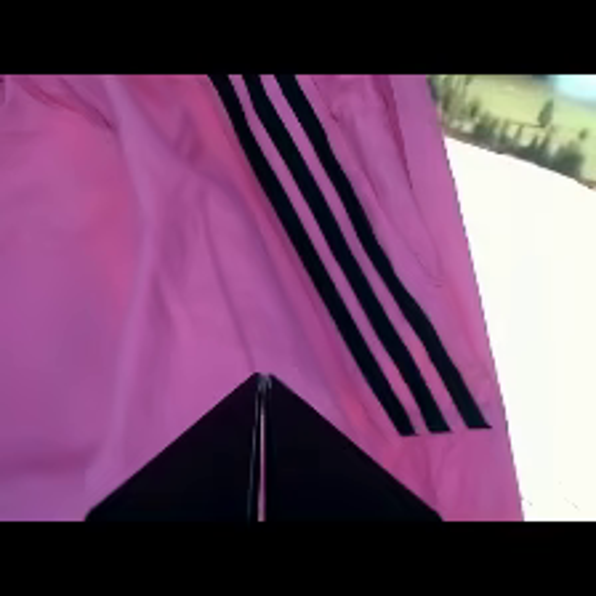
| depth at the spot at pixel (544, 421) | 13.0 inches. |
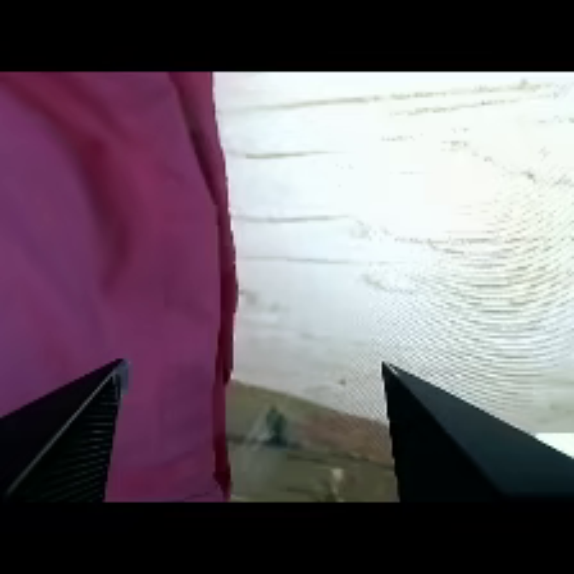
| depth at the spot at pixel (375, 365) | 10.6 inches. |
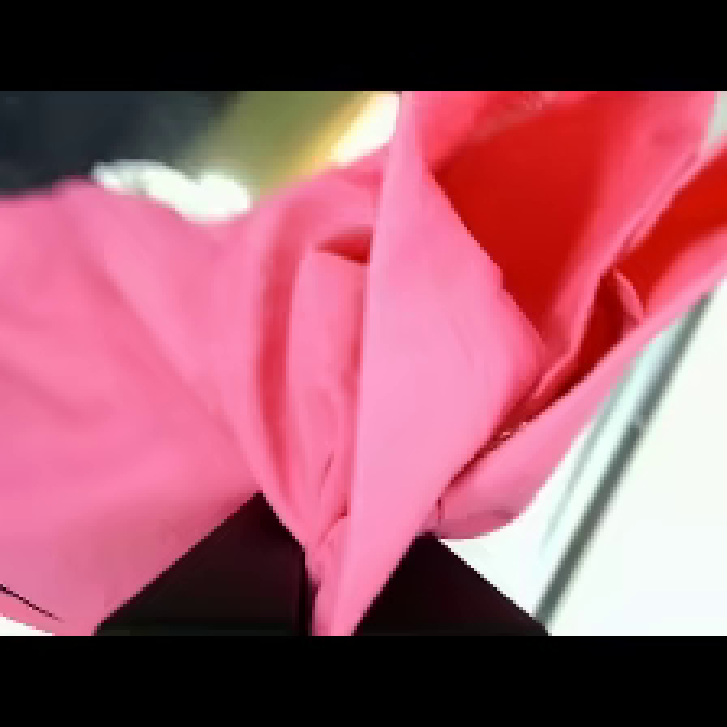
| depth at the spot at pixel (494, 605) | 5.8 inches. |
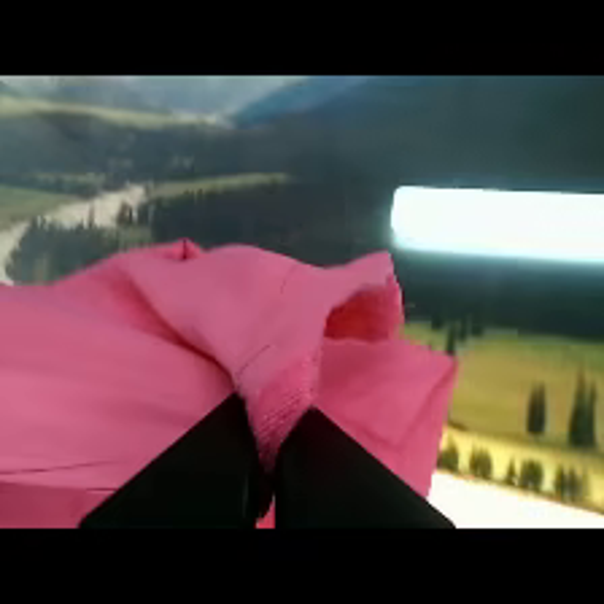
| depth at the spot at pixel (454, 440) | 15.6 inches. |
